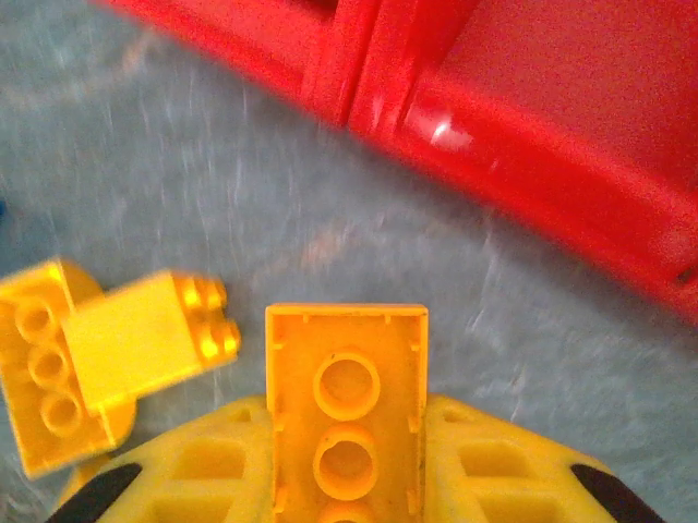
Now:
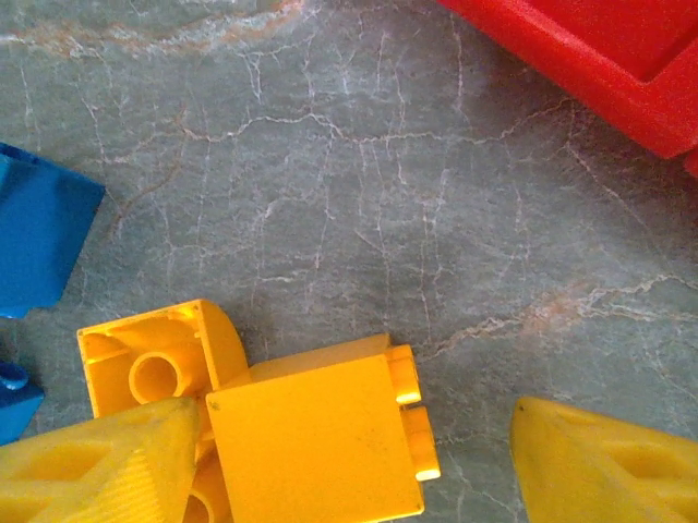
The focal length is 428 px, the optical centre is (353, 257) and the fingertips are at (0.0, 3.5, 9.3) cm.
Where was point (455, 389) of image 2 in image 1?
[259, 309]
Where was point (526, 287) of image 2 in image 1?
[300, 231]
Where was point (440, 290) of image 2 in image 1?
[243, 243]
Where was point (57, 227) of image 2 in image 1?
out of view
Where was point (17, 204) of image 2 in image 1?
out of view
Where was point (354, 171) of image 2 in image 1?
[179, 170]
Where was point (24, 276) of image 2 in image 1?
out of view
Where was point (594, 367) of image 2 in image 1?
[351, 280]
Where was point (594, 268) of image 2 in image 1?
[345, 212]
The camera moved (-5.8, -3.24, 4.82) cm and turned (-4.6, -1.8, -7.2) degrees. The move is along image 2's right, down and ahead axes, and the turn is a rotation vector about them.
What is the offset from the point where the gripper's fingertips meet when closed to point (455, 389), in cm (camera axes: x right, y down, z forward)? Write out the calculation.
Same point in image 1: (259, 309)
Lens distortion: small
Corrected for the turn = (259, 309) rotated by (4.6, 1.8, 7.2) degrees = (270, 263)
Parallax in x = 270 - 455 = -185 px
Pixels from centre = 270 - 353 = -83 px
Depth = (focal length * move right - pixels from centre * move ahead) / parallax = (428 * (-5.8) - (-83) * 4.82) / (-185) = (-2482.4 - (-400.06)) / (-185) = -2082.34 / (-185) = 11.3 cm
Right of the camera = (x - centre x) * depth / focal length = (455 - 353) * 11.3 / 428 = 2.7 cm
Down from the camera = (y - centre y) * depth / focal length = (389 - 257) * 11.3 / 428 = 3.5 cm
Offset = (right, down, depth) - fingertips = (2.7, 3.5, 11.3) - (0.0, 3.5, 9.3) = (2.7, 0.0, 2.0) cm
Would the fingertips close on that exact spot? no
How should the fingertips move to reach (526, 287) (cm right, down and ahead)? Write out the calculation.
Same point in image 1: (300, 231)
Lens distortion: small
Corrected for the turn = (300, 231) rotated by (4.6, 1.8, 7.2) degrees = (319, 191)
Parallax in x = 319 - 526 = -207 px
Pixels from centre = 319 - 353 = -34 px
Depth = (focal length * move right - pixels from centre * move ahead) / parallax = (428 * (-5.8) - (-34) * 4.82) / (-207) = (-2482.4 - (-163.88)) / (-207) = -2318.52 / (-207) = 11.2 cm
Right of the camera = (x - centre x) * depth / focal length = (526 - 353) * 11.2 / 428 = 4.5 cm
Down from the camera = (y - centre y) * depth / focal length = (287 - 257) * 11.2 / 428 = 0.8 cm
Offset = (right, down, depth) - fingertips = (4.5, 0.8, 11.2) - (0.0, 3.5, 9.3) = (4.5, -2.7, 1.9) cm
Would the fingertips close on that exact spot? no
